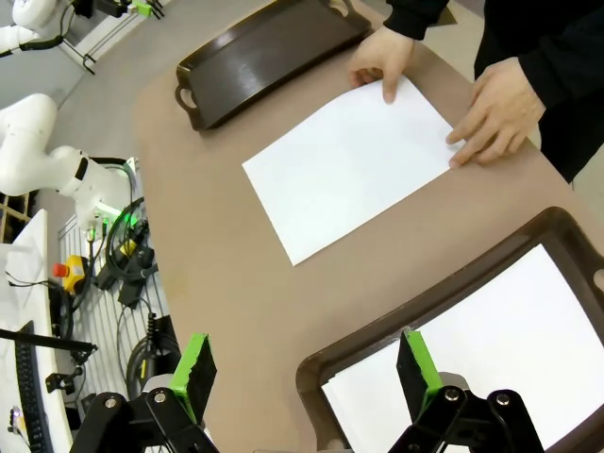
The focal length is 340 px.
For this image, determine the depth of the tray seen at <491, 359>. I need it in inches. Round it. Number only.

13

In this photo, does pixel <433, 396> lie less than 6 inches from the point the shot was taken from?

yes

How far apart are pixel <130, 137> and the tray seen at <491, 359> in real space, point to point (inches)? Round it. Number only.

103

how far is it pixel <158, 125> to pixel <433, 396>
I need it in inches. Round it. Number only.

30

